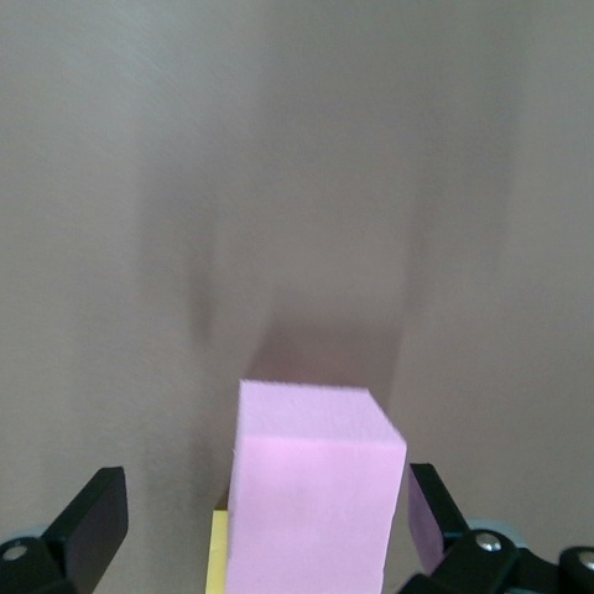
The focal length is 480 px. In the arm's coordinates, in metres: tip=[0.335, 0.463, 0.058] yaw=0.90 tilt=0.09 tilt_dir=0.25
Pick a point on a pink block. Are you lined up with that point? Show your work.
Pink block: at (318, 460)
Spot straight below the gripper: (267, 473)
Gap right in the picture ≈ 0.017 m
Gap up in the picture ≈ 0.004 m
Picture right, in the arm's axes = (cos(yaw), sin(yaw)) = (cos(0.90), sin(0.90)) = (0.622, 0.783)
Picture up, in the arm's axes = (-sin(yaw), cos(yaw)) = (-0.783, 0.622)
Move = gap right × picture right + gap up × picture up = 0.017 × (0.622, 0.783) + 0.004 × (-0.783, 0.622) = (0.007, 0.016) m
Goal = tip + move = (0.335, 0.463) + (0.007, 0.016) = (0.342, 0.479) m
Length of the move = √(0.007² + 0.016²) = 0.017 m
Lined up (within 0.02 m)? 0.017 < 0.02, so yes
